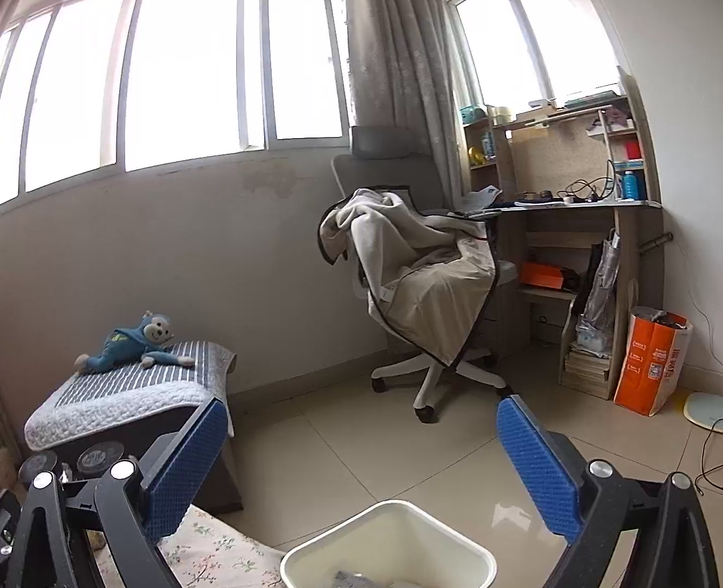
The camera's distance to the white bin @ (468,547) comes out to 321 mm.
The 3D distance between the white bin @ (468,547) and the spot at (312,154) comes to 1420 mm.
Of the spot at (387,428) and the spot at (269,545), the more distant from the viewpoint is the spot at (387,428).
The image puts the spot at (475,173) at a depth of 1692 mm.
From the viewpoint of this photo, the spot at (193,139) is 1138 mm away.
